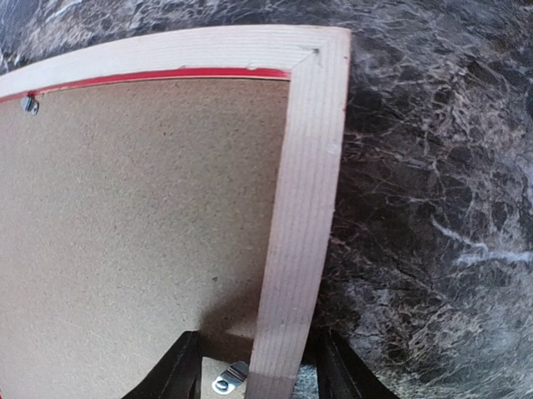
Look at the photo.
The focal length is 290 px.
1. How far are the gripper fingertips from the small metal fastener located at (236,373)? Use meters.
Approximately 0.016 m.
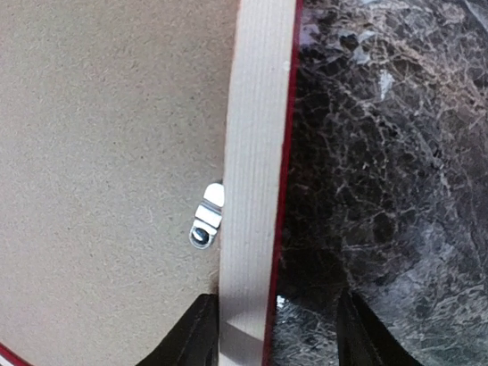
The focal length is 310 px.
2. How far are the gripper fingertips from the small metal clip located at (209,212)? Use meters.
Approximately 0.040 m.
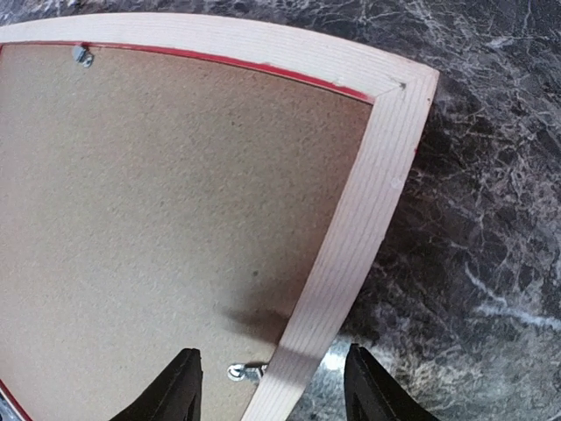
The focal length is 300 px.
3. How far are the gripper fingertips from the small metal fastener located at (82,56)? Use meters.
Approximately 0.172 m.
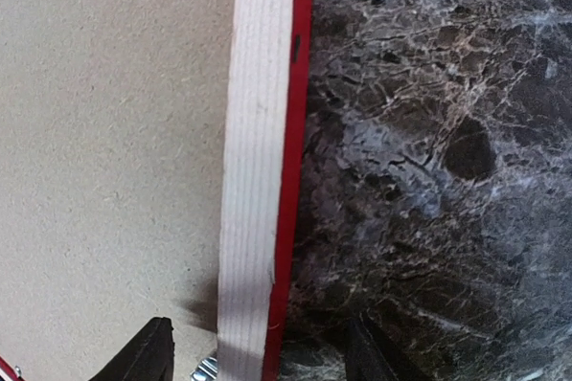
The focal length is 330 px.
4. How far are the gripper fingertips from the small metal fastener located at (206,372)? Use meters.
Approximately 0.043 m.
